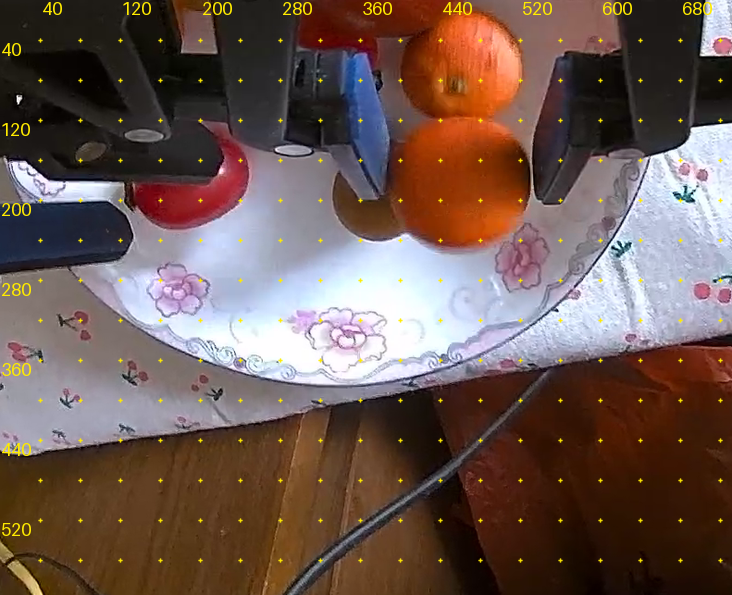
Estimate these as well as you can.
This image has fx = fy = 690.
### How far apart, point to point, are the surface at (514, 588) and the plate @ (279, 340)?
20.3 centimetres.

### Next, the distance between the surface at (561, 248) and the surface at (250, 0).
14.0 centimetres.

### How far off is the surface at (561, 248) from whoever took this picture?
18.9 centimetres.

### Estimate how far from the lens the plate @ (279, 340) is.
22.5 centimetres.

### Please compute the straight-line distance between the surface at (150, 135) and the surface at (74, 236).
8.3 centimetres.

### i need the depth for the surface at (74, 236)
17.5 centimetres.

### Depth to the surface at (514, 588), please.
33.1 centimetres.

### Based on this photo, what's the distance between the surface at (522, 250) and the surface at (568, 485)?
15.4 centimetres.

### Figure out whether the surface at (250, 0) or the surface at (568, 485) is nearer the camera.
The surface at (250, 0).

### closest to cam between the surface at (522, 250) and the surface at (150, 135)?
The surface at (150, 135).

